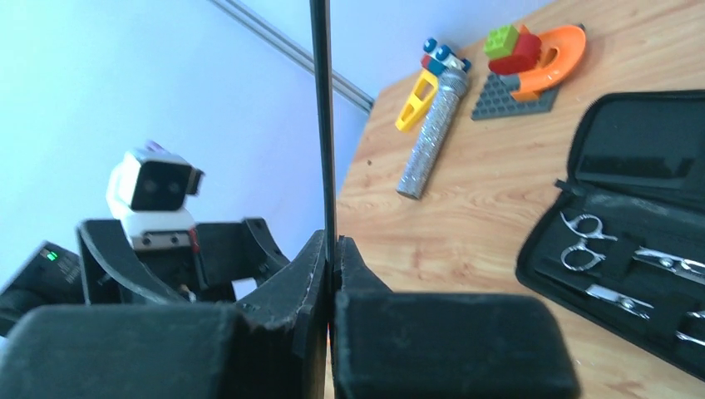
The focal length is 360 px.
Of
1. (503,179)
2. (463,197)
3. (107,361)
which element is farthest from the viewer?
(463,197)

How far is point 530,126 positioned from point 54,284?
513mm

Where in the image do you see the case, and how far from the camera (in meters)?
[633, 149], 0.326 meters

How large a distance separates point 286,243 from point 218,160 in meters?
0.243

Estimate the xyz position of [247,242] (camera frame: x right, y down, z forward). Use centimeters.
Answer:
(-8.3, 3.7, 29.1)

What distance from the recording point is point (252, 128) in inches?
31.99

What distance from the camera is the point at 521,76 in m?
0.475

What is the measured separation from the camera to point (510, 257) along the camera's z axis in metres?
0.399

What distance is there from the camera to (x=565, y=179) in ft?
1.266

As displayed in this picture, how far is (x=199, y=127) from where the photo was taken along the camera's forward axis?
0.755m

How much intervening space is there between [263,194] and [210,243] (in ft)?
1.825

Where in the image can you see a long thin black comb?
(322,125)

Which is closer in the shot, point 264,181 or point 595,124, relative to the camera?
point 595,124

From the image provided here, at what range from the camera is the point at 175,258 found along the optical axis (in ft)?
0.846

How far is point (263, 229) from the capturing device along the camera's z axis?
0.298 metres

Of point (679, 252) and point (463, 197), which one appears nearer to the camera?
point (679, 252)

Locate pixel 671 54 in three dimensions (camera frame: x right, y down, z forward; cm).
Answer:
(32.4, -14.4, 35.5)

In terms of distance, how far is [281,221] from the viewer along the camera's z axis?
0.835m

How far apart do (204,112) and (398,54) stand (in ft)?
1.427

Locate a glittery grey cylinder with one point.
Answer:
(431,137)
